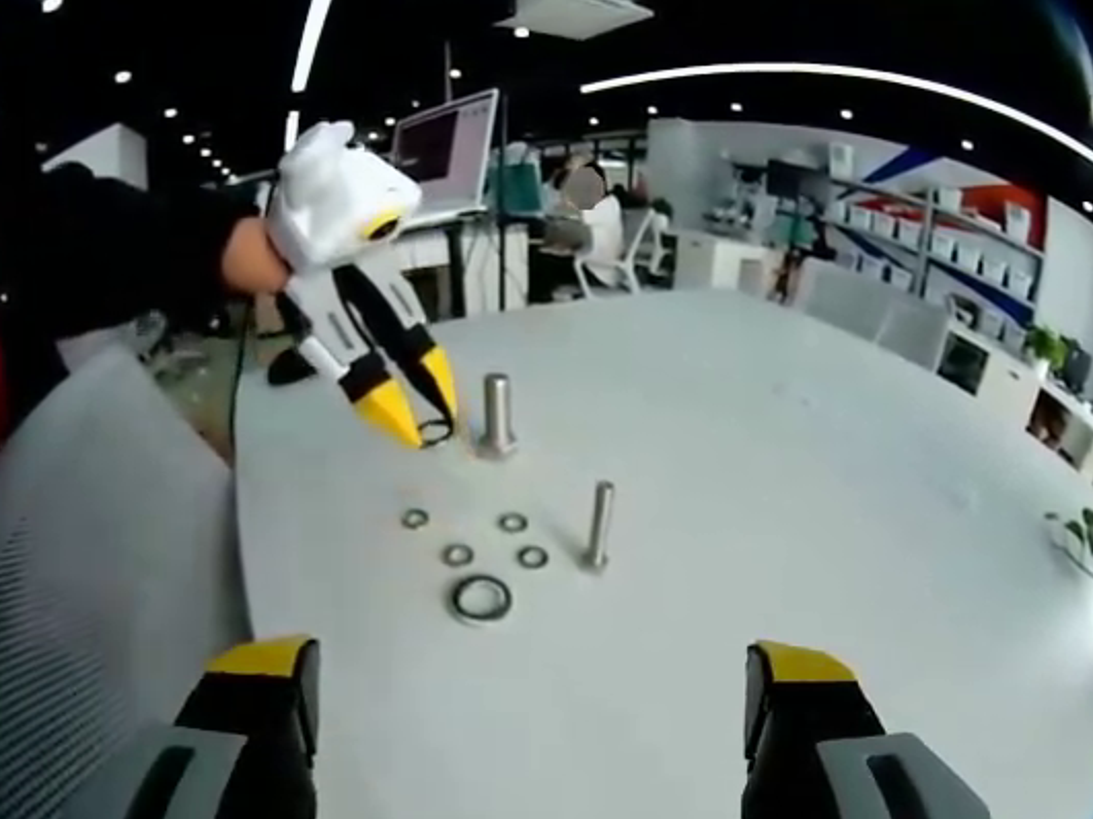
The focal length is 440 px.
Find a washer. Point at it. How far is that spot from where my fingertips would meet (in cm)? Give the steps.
Where the fingertips would meet: pixel (528, 656), depth ≈ 12.5 cm
Washer: pixel (480, 597), depth ≈ 23.5 cm
Ahead = object depth - fingertip depth = 23.5 - 12.5 = 11.0 cm
Right of the fingertips ≈ -2.3 cm
Down from the fingertips ≈ 1.7 cm
Distance = √(ahead² + right² + down²) = √(11.0² + (-2.3)² + 1.7²) = 11.4 cm
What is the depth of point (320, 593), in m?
0.232
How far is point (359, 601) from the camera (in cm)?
23.0
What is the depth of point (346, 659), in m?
0.197
